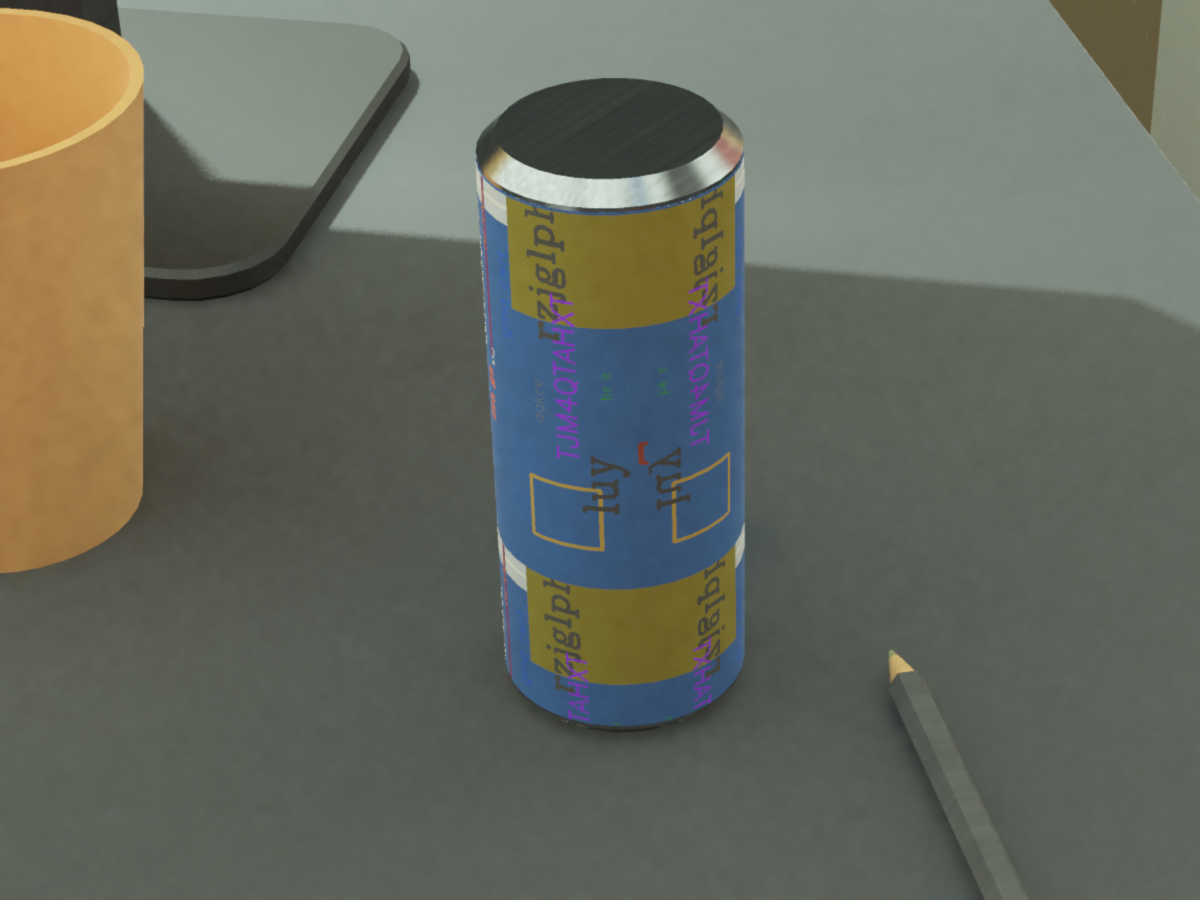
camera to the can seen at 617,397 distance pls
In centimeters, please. 53.5 centimeters
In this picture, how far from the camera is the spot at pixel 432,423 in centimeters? 69.4 centimeters
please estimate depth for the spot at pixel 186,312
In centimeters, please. 74.6 centimeters
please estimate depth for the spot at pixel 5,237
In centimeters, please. 58.6 centimeters
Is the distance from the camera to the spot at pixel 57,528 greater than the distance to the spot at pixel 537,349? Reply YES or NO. YES
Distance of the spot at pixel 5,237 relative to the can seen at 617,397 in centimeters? 14.6 centimeters
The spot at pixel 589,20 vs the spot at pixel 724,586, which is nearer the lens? The spot at pixel 724,586
